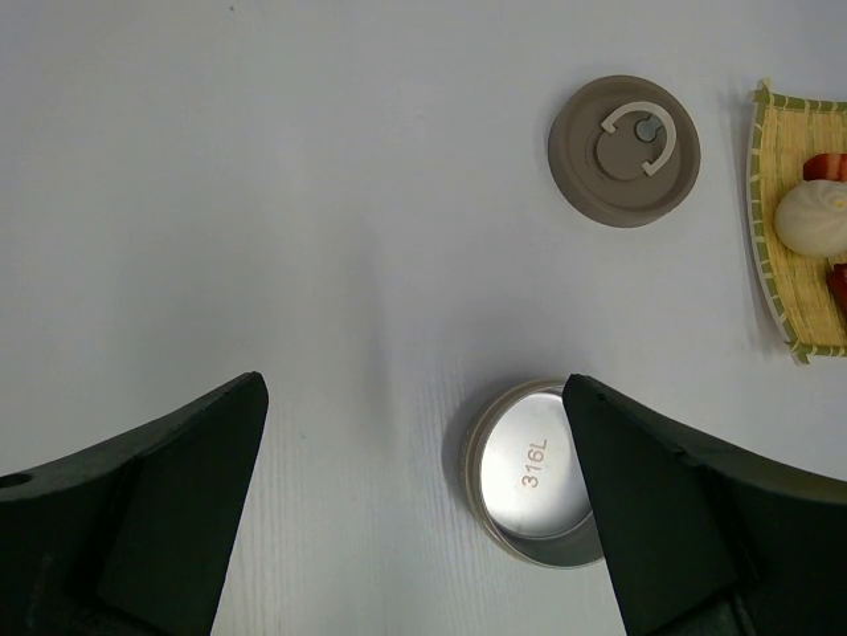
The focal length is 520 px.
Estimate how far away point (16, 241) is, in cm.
33.3
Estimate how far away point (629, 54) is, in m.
0.411
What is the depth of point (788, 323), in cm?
37.6
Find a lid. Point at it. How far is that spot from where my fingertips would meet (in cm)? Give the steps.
Where the fingertips would meet: at (418, 389), depth: about 14.9 cm
Lid: at (622, 145), depth: about 38.4 cm
Ahead = object depth - fingertip depth = 38.4 - 14.9 = 23.5 cm
Right of the fingertips: about 15.0 cm
Down from the fingertips: about -15.2 cm
Distance = sqrt(ahead^2 + right^2 + down^2) = sqrt(23.5^2 + 15.0^2 + (-15.2)^2) = 31.8 cm
